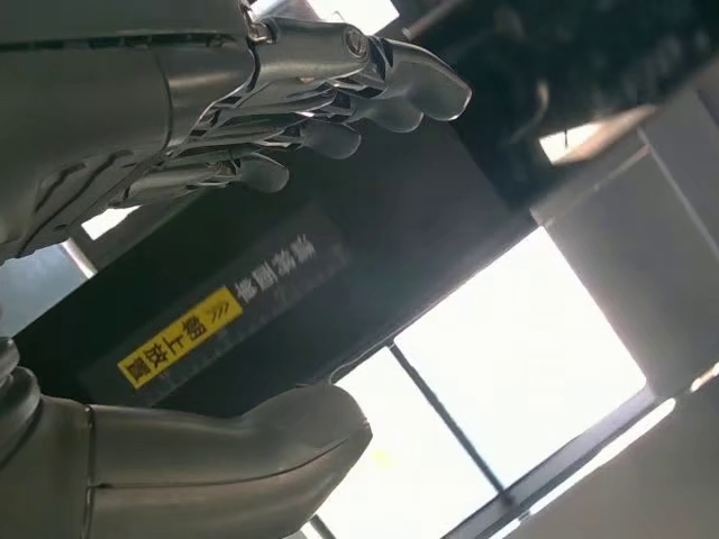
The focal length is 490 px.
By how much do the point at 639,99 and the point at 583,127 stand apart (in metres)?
0.044

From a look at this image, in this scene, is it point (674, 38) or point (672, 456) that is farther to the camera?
point (672, 456)

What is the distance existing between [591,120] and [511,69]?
6.4 cm

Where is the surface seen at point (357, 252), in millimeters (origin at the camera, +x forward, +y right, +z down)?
(319, -2, -11)

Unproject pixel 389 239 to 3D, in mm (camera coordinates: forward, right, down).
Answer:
(321, 19, -19)

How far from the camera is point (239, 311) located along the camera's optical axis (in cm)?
31.4

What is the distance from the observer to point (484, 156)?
1.065 feet

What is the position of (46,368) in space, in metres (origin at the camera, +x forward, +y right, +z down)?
(0.307, -0.209, 0.067)

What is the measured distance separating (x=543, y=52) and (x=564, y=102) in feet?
0.118

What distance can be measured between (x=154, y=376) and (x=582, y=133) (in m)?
0.329

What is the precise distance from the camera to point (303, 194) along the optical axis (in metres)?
0.312

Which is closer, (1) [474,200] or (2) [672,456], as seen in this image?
(1) [474,200]

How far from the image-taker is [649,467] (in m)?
1.770

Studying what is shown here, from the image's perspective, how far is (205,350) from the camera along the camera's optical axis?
314mm

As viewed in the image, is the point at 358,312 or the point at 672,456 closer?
the point at 358,312

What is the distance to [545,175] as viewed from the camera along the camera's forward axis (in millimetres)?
331

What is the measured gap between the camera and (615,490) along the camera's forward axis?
1.767 meters

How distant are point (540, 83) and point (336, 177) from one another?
14.9 cm

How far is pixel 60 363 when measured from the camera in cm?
30.7

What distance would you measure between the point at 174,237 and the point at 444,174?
0.181m

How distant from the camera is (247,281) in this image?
0.313 metres
